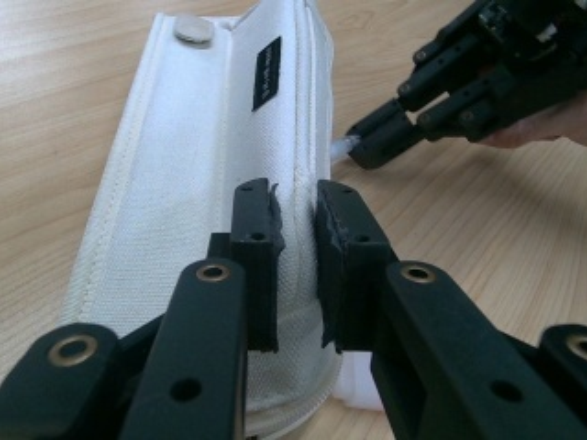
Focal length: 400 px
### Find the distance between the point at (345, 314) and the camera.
0.087 m

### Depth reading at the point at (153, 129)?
0.205 m

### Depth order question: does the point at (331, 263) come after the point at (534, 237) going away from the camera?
no

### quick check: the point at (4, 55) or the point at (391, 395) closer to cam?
the point at (391, 395)

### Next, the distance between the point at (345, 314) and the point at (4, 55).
0.251 m

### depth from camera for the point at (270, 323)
0.089 m

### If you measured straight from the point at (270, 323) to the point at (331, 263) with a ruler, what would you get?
0.020 m

